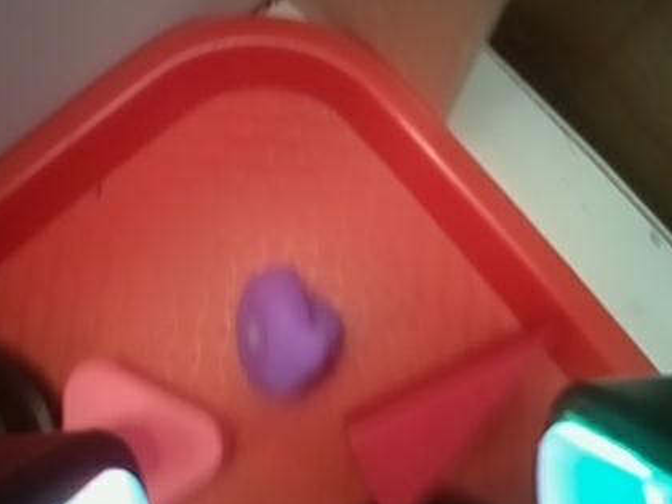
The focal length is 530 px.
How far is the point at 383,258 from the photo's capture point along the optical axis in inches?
6.46

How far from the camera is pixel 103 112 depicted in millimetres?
158

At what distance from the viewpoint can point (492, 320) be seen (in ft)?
0.526

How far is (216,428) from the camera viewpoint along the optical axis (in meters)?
0.150

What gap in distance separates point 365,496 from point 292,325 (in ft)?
0.192

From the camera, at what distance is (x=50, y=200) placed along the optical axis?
16.2 cm

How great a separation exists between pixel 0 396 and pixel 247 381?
7.0 cm

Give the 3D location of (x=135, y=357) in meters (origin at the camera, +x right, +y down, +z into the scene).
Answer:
(-0.060, 0.031, 0.157)

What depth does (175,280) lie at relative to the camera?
16.2 cm

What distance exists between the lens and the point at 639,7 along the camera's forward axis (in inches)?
5.84

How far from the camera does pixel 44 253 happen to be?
163mm

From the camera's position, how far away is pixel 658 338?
6.42 inches

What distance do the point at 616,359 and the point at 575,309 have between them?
0.019 metres

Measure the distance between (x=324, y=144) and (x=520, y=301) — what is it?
0.259ft

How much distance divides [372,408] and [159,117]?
0.366 feet

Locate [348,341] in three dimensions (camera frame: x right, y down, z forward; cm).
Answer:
(0.3, 2.7, 15.8)

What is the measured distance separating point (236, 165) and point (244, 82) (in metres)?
0.028

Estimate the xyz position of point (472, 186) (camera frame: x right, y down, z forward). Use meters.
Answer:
(0.039, -0.019, 0.152)
